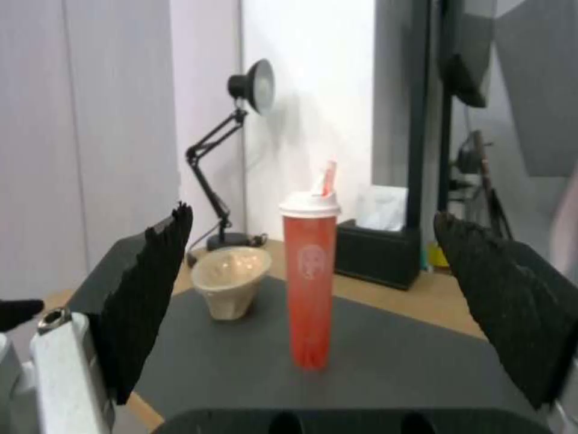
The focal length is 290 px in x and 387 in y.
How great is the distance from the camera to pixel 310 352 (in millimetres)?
417

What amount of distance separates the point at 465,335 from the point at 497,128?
253.1 centimetres

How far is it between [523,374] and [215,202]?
3.249 ft

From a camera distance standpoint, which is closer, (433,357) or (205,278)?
(433,357)

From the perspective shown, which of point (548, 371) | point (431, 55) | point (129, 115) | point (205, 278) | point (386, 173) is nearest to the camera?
point (548, 371)

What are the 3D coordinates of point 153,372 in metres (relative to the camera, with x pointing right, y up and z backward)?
(-0.197, -0.170, -0.419)

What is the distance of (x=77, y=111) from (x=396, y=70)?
112.3 centimetres

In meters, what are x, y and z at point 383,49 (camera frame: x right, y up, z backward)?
(0.288, 0.381, -0.884)

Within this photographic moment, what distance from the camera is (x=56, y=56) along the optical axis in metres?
0.987

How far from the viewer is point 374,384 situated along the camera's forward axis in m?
0.395

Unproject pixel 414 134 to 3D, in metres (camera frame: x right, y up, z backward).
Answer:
(0.382, 0.186, -0.887)

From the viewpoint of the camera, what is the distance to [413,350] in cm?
45.8

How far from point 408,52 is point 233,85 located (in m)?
0.622

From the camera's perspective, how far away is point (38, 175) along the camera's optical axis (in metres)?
0.968

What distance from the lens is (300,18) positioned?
0.968 meters

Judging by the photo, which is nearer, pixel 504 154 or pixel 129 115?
pixel 129 115

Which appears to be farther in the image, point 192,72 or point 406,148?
point 192,72

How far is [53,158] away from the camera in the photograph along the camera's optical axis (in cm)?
99.8

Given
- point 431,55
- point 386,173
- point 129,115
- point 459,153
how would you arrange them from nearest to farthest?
point 431,55 → point 386,173 → point 129,115 → point 459,153

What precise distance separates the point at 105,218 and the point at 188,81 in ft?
1.807

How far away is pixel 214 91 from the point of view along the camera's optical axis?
1216 millimetres

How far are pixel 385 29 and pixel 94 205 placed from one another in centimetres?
112.9

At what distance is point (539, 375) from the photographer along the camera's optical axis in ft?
0.248
